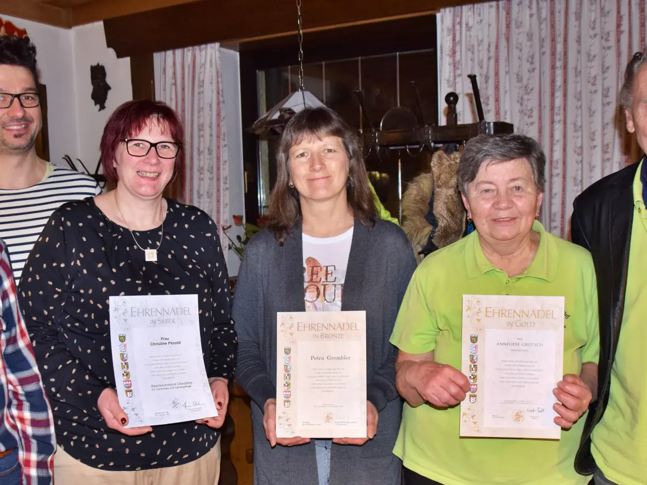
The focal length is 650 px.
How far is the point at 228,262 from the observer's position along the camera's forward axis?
5670mm

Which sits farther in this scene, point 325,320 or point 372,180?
point 372,180

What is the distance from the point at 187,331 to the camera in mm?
1835

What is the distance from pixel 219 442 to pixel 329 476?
40 centimetres

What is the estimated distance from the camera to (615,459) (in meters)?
1.79

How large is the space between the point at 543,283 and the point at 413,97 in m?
3.38

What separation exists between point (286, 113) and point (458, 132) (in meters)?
0.79

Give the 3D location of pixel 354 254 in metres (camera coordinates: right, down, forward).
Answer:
(0.09, 0.04, 1.97)

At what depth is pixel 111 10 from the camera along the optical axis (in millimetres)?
5492

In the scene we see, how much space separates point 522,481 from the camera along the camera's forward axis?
1.75 metres

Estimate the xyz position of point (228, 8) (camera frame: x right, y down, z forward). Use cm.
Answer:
(-74, -181, 501)

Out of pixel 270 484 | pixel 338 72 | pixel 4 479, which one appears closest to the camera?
pixel 4 479

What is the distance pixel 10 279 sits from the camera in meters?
1.67

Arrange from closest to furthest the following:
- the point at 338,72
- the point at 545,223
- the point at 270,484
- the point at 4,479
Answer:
the point at 4,479 → the point at 270,484 → the point at 545,223 → the point at 338,72

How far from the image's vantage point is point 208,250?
6.67 ft

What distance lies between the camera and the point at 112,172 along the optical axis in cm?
198

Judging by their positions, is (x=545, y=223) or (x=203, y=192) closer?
(x=545, y=223)

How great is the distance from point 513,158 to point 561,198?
8.94ft

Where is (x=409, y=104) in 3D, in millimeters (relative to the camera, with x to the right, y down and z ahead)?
(654, -1052, 5008)

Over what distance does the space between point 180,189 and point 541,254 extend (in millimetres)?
4130

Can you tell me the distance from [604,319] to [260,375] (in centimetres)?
98

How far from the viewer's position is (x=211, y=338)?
2.02 meters
